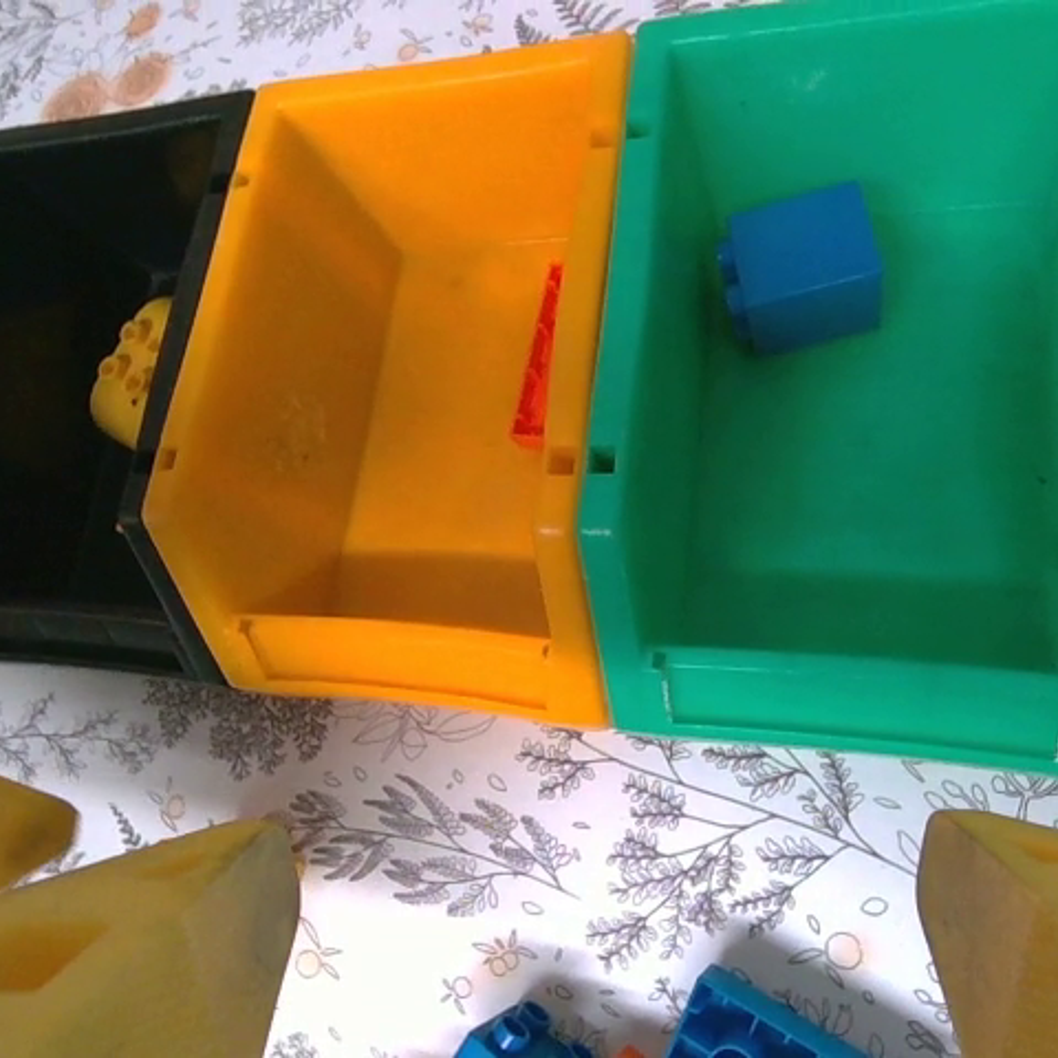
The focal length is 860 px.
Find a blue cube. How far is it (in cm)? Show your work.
Location: (801, 265)
Edge pixels: (724, 291), (878, 251)
Size in the image = sqrt((878 - 724)**2 + (291 - 251)**2) = 159 px
Real size ~ 4.3 cm
Depth = focal length * real size / size in the image = 860 * 4.3 / 159 = 23.3 cm
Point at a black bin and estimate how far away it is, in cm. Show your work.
Location: (18, 552)
Edge pixels: (49, 661), (74, 121)
Size in the image = sqrt((74 - 49)**2 + (661 - 121)**2) = 541 px
Real size ~ 18.1 cm
Depth = focal length * real size / size in the image = 860 * 18.1 / 541 = 28.8 cm
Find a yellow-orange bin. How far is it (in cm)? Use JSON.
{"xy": [393, 640], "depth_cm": 23.4}
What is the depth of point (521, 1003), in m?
0.234
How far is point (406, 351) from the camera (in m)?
0.311
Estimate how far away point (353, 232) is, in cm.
29.3
